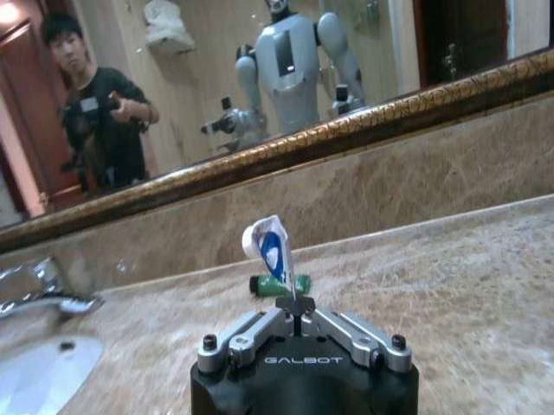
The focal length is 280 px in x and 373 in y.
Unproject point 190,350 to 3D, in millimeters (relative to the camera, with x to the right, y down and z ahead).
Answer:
(-130, 150, 415)

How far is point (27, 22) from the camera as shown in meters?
1.948

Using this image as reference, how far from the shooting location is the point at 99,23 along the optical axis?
6.588ft

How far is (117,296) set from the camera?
2.180 feet

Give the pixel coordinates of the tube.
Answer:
(267,247)

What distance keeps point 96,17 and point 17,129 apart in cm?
87.5

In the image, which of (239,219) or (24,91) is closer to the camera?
(239,219)

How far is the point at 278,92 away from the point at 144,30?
1.598 meters

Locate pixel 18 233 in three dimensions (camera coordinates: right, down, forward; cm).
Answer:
(-65.9, 3.5, 71.2)

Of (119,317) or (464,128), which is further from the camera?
(119,317)

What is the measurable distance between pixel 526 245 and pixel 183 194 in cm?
59.6

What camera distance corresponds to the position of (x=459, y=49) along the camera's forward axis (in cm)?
130.0

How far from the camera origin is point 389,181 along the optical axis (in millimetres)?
519

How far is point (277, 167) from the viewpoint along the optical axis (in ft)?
1.825

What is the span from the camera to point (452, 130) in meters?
0.480

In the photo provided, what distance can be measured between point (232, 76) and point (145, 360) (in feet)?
8.434

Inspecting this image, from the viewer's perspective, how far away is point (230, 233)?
60.9 centimetres

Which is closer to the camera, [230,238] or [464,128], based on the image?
[464,128]
